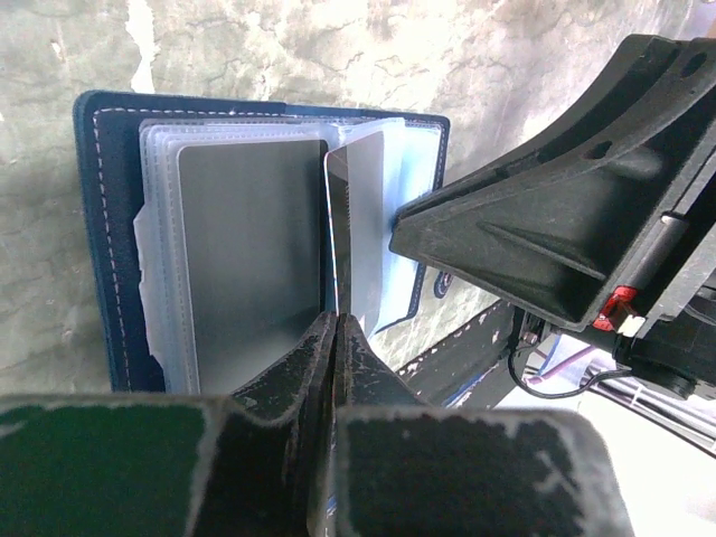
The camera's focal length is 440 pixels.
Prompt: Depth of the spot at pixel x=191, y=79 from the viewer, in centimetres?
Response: 11.9 centimeters

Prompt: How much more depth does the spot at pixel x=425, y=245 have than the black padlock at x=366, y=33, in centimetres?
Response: black padlock not found

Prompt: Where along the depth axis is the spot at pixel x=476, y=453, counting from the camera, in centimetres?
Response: 3.2 centimeters

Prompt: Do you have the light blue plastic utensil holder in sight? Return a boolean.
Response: false

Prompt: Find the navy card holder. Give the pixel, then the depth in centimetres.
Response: x=106, y=224, 11.2 centimeters

